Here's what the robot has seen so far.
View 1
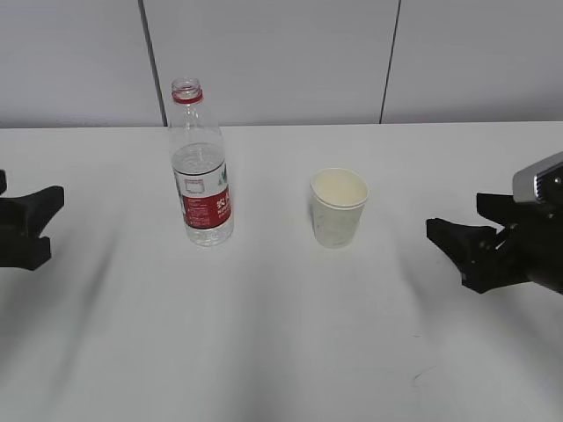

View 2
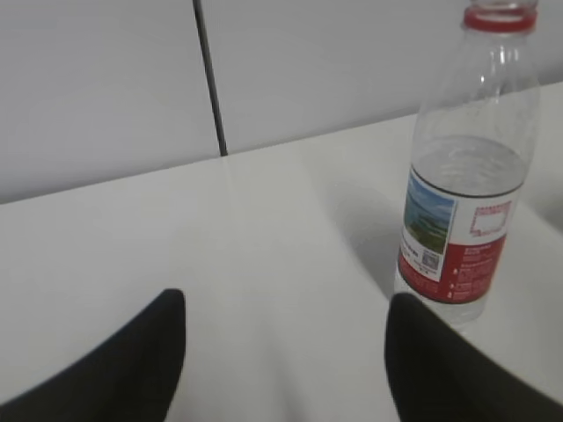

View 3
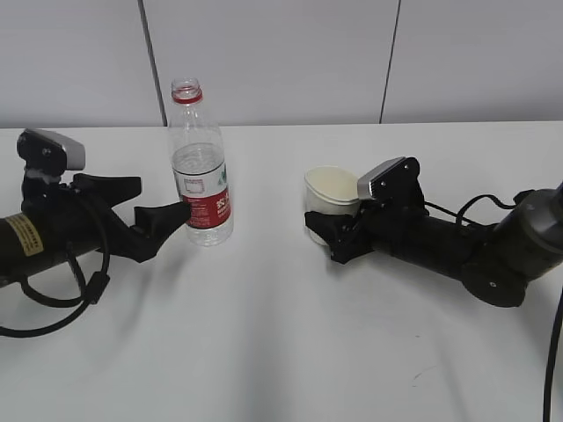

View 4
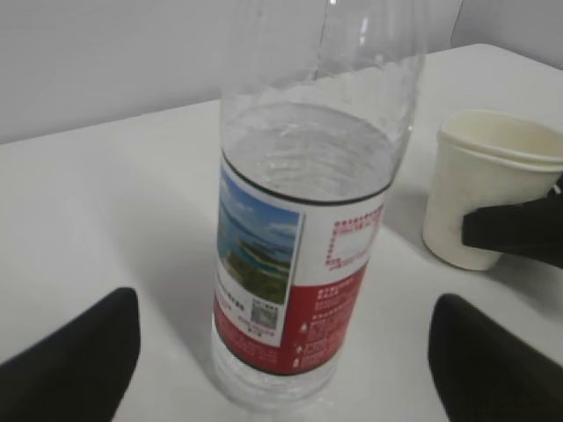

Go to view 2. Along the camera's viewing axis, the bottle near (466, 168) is 0.22m out.
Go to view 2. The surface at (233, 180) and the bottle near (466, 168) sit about 0.29m from each other.
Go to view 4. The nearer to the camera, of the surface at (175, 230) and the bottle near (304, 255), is the bottle near (304, 255).
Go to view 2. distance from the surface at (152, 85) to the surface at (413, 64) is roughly 0.32m
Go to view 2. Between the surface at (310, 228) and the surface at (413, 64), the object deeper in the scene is the surface at (413, 64).
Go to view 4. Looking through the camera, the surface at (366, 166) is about 0.13m away.
